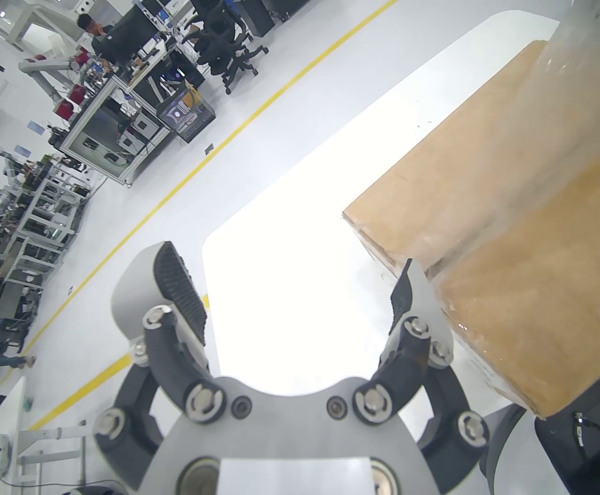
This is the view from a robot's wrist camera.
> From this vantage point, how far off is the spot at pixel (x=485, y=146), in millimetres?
About 212 millimetres
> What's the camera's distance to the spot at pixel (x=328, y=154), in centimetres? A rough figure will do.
About 55 centimetres
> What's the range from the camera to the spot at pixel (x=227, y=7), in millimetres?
About 2159 millimetres
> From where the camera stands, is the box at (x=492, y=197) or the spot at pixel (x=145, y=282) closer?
The spot at pixel (x=145, y=282)
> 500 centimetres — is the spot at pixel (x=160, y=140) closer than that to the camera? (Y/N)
Y
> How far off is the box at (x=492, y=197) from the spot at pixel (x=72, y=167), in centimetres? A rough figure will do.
About 694 centimetres
